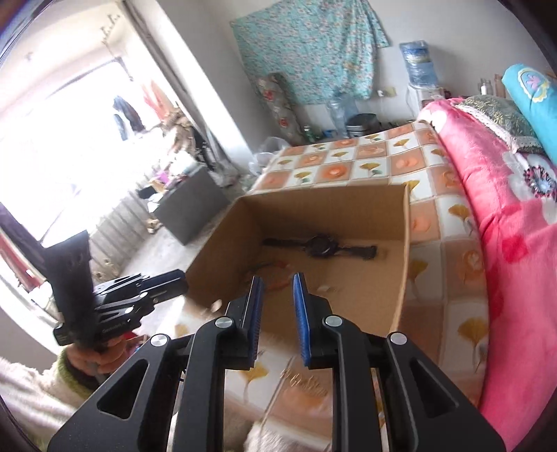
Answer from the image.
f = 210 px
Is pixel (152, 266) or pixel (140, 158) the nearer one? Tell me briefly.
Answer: Going with pixel (152, 266).
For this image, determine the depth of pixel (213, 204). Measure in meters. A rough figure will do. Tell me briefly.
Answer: 1.7 metres or so.
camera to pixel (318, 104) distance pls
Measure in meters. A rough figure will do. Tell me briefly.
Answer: 1.8 metres from the camera.
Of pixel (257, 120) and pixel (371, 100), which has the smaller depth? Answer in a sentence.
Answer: Pixel (371, 100) is the nearer one.
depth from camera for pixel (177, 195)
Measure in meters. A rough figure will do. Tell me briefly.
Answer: Depth: 1.5 metres.
